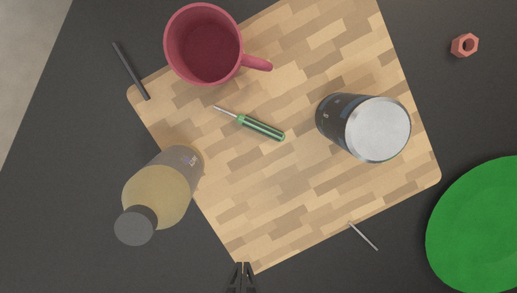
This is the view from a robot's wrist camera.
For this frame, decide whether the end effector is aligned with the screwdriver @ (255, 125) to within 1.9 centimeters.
no

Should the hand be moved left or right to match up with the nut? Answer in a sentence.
Aligning the TCP with the nut requires a shift to the right.

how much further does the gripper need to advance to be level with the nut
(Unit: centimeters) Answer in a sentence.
The forward offset of the nut from the gripper's fingertips along the tool axis is 25.1 centimeters.

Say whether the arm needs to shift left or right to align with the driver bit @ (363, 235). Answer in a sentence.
In this image, the driver bit @ (363, 235) sits on the gripper's right.

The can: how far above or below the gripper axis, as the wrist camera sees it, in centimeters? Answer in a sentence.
The gripper's vertical error to the can, expressed in its own frame, is 5.4 centimeters up.

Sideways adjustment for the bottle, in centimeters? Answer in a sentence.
For the fingers to line up with the bottle, the hand should shift 7.9 centimeters left.

